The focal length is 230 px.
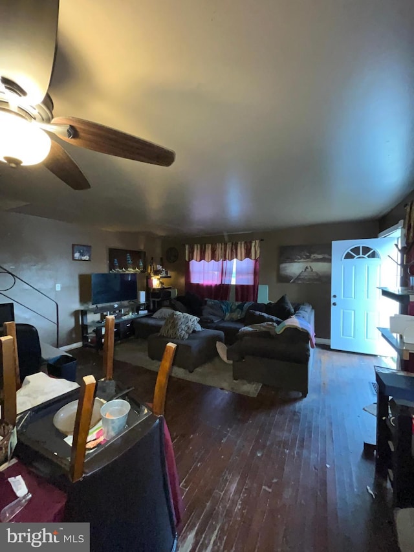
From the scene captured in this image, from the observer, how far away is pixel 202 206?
3.23 metres

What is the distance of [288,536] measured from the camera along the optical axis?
4.25 ft

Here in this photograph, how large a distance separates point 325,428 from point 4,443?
95.7 inches

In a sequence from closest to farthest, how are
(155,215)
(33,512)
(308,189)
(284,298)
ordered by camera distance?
(33,512) → (308,189) → (155,215) → (284,298)

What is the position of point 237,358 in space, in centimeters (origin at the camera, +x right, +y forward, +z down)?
(39, 301, 106)

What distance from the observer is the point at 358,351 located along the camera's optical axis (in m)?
4.05

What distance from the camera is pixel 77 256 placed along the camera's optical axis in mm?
4480

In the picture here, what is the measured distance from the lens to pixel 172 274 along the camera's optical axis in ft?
22.0

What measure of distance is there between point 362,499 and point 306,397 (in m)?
1.21

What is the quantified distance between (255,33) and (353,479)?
103 inches

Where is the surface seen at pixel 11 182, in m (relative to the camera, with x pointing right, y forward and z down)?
(-1.99, 2.37, -0.95)

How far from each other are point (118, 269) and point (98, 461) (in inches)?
192

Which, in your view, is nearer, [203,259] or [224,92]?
[224,92]

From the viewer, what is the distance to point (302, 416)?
2367mm

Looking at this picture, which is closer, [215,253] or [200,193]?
[200,193]

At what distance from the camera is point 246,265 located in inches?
219

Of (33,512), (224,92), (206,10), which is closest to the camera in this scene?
(33,512)

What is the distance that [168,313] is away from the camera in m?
4.97

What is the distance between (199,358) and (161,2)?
3.40 metres

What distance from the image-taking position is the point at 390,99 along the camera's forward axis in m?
1.23

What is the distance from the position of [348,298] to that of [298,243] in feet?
4.98

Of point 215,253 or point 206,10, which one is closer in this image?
point 206,10

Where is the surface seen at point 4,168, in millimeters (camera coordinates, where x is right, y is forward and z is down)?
(-1748, 2016, -928)
